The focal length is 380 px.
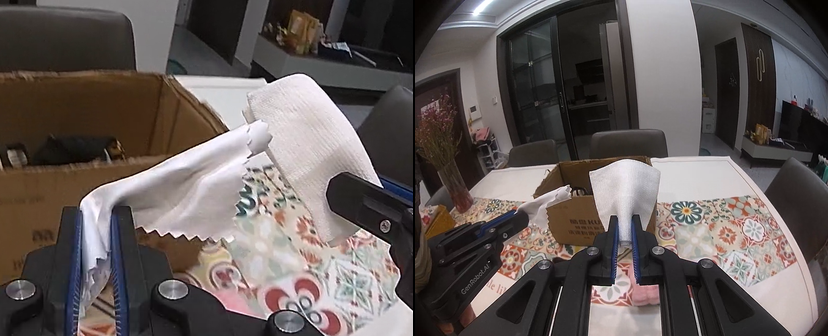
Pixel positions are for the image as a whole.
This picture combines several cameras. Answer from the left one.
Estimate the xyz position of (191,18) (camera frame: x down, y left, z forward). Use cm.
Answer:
(-150.0, 9.9, 362.9)

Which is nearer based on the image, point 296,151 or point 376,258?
point 296,151

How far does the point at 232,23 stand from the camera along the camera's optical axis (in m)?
3.048

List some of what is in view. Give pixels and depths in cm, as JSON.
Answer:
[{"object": "box", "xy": [2, 196], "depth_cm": 21.3}, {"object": "zigzag-edged white cloth", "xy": [186, 188], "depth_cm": 13.2}]

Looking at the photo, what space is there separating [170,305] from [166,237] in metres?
0.250

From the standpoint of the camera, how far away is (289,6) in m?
2.656

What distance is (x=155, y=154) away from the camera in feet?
1.418

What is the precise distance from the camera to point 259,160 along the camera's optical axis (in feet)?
1.962

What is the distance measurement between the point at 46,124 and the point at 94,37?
402 mm

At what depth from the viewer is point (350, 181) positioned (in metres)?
0.160

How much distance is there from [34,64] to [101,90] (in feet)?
1.224

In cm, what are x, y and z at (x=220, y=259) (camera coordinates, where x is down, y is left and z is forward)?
(10.1, -1.9, 41.4)

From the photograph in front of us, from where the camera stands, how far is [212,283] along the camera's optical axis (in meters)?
0.382

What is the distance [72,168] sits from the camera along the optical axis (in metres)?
0.228

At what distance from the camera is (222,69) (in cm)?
297.7

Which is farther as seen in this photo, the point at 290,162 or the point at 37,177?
the point at 37,177

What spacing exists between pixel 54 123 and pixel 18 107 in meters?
0.043

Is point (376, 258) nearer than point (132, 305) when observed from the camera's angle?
No
